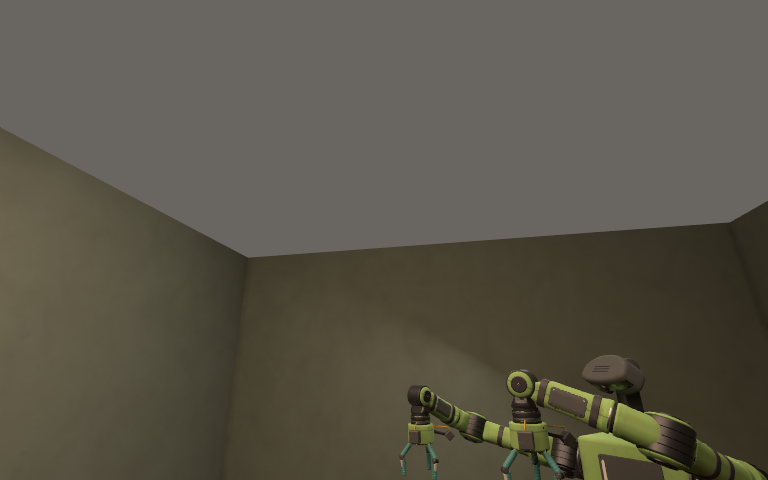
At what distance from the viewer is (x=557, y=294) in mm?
3293

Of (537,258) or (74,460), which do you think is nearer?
(74,460)

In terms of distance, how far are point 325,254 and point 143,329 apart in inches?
68.25

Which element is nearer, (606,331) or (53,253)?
(53,253)

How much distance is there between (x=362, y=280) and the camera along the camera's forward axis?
12.179ft

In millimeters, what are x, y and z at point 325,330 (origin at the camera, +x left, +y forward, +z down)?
(574, 3619, 888)

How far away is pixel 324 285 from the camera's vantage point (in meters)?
3.779

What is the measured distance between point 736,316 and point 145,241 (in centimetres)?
465.1

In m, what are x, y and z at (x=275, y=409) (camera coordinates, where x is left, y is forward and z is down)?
(1.020, 3.466, 1.593)

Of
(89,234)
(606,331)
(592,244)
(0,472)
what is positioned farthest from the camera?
(592,244)

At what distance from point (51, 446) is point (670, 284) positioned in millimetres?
4469

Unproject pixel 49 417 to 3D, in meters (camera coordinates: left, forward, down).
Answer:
(1.839, 2.027, 0.976)

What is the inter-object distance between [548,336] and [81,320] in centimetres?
341.6

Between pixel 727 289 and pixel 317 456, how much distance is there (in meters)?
3.739

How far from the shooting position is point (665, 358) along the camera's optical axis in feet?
9.734

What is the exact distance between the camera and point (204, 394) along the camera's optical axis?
127.37 inches

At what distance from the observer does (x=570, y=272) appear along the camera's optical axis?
333.2 cm

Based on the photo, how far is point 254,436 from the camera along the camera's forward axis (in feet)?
11.231

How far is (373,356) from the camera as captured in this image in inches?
135.53

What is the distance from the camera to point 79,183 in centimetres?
228.9

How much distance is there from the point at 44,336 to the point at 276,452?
83.00 inches

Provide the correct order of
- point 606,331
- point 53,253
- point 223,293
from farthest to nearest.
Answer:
point 223,293
point 606,331
point 53,253

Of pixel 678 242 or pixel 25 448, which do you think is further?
pixel 678 242
